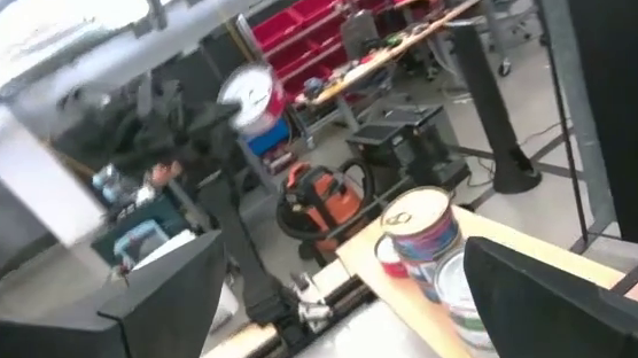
(1) Point <227, 317> to point <600, 243>, how far, in centimetres? Roughly is fine.
Solution: 217 centimetres.
(2) Which has the lower depth value, point <404, 7> or point <227, 317>?
Solution: Point <227, 317>.
(3) Let me know the depth of point <600, 243>. [centimetres] Roughly is fine.
Solution: 155 centimetres.
(4) Point <21, 249> — depth, in centimetres? Roughly is fine.
Solution: 446 centimetres.
